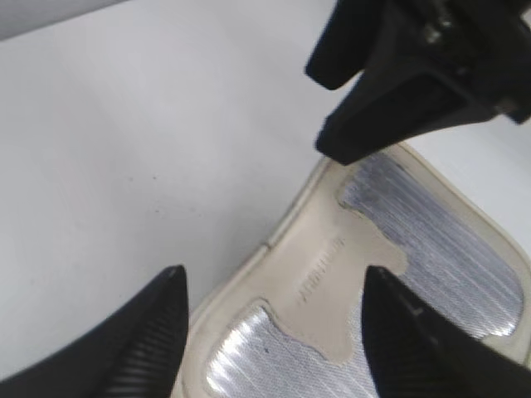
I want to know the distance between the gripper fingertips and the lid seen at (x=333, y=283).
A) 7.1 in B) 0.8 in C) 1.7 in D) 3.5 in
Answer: D
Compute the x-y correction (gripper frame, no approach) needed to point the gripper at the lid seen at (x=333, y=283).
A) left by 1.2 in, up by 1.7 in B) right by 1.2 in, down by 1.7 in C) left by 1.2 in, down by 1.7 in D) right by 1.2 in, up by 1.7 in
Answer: B
